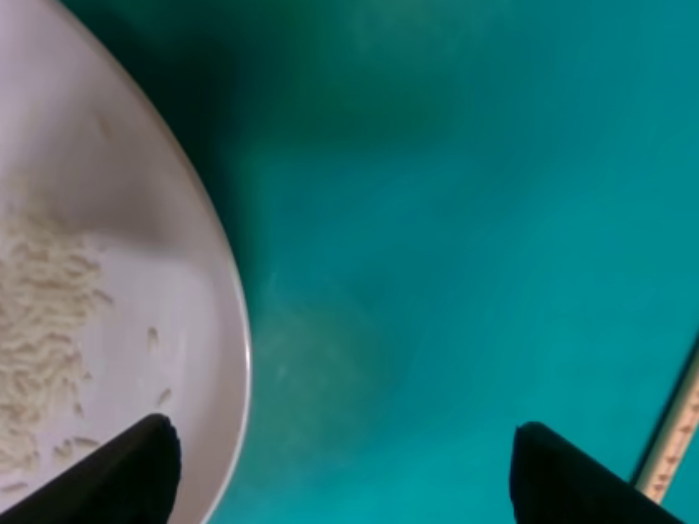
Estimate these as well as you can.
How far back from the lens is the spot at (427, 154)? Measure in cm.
It's roughly 12.3 centimetres from the lens.
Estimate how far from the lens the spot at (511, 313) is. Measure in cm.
Its depth is about 14.2 centimetres.
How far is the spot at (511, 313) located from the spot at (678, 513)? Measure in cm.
Roughly 10.6 centimetres.
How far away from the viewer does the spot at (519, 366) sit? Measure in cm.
About 14.9 centimetres from the camera.
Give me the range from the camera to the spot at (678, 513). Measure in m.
Depth: 0.181 metres.
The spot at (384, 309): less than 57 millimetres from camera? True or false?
False
